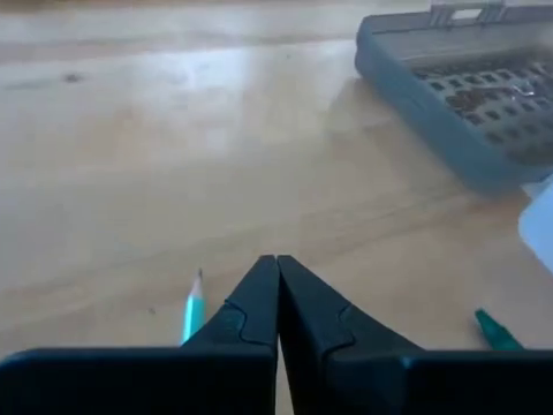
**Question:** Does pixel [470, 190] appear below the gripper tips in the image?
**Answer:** no

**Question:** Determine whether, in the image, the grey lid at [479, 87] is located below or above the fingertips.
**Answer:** above

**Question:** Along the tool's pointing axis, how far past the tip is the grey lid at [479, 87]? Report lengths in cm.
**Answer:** 17.6 centimeters

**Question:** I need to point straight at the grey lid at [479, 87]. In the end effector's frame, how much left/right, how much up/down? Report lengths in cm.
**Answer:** right 15.2 centimeters, up 4.8 centimeters

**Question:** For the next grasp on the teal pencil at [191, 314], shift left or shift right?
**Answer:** left

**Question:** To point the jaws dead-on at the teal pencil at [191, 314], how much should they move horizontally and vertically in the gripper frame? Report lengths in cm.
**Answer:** left 2.9 centimeters, down 2.5 centimeters

